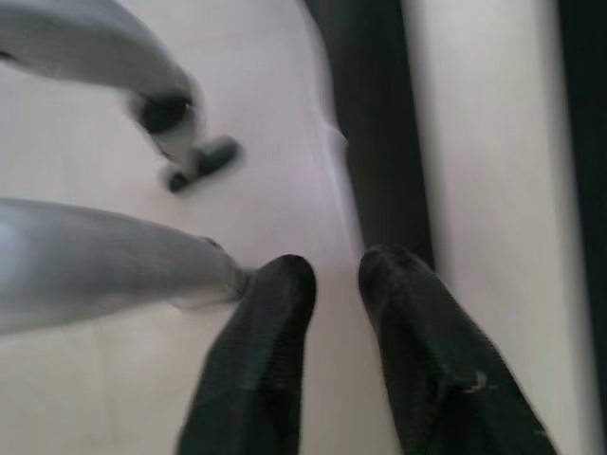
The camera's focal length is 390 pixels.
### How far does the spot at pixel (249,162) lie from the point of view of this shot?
I'd say 759 millimeters.

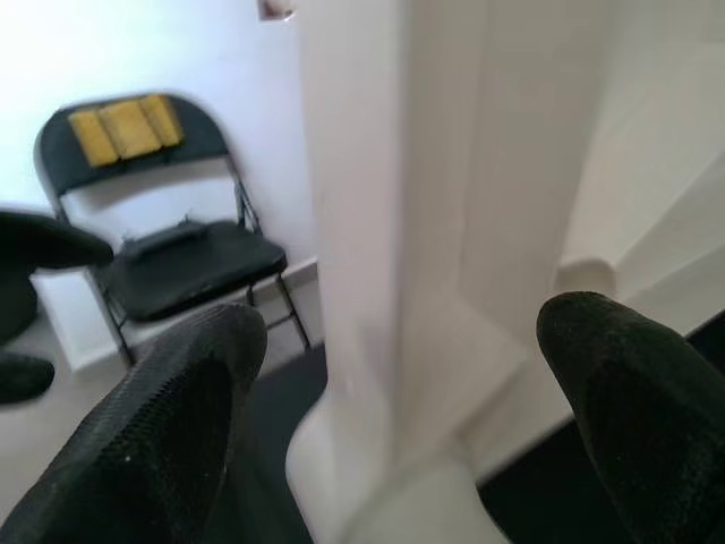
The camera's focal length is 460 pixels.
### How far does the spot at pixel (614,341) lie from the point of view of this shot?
I'd say 78 millimeters.

